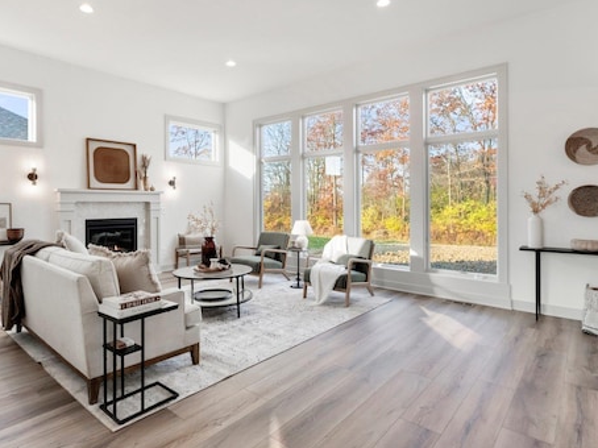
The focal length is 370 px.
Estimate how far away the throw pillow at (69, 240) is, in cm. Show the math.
Edge pixels: (55, 234), (88, 252)
Actual span ≈ 37.9 cm
Span in the image = √((88 - 55)² + (252 - 234)²) = 38 px
Depth = focal length × actual span / span in the image = 370 × 37.9 / 38 = 369.0 cm
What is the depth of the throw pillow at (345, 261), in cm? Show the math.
Edge pixels: (334, 262), (361, 258)
Actual span ≈ 39.2 cm
Span in the image = √((361 - 334)² + (262 - 258)²) = 27 px
Depth = focal length × actual span / span in the image = 370 × 39.2 / 27 = 537.2 cm
